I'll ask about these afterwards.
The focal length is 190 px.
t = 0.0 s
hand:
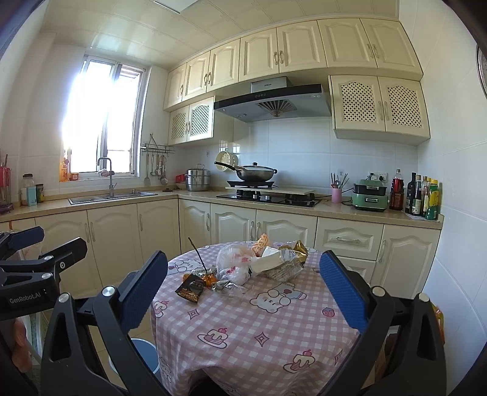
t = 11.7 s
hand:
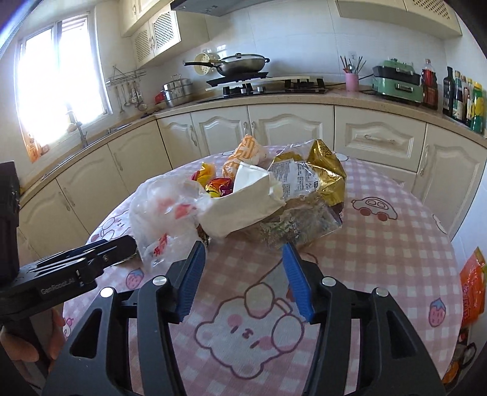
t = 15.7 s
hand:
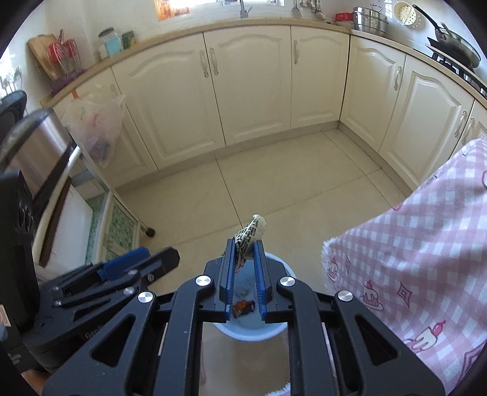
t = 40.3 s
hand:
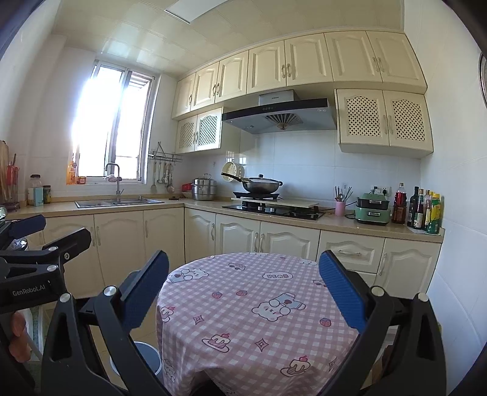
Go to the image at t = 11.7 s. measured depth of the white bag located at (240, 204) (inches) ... 7.1
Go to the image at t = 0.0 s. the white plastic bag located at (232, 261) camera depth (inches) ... 18.0
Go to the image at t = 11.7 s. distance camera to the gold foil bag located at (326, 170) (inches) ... 7.8
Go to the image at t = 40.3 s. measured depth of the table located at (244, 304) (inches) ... 15.8
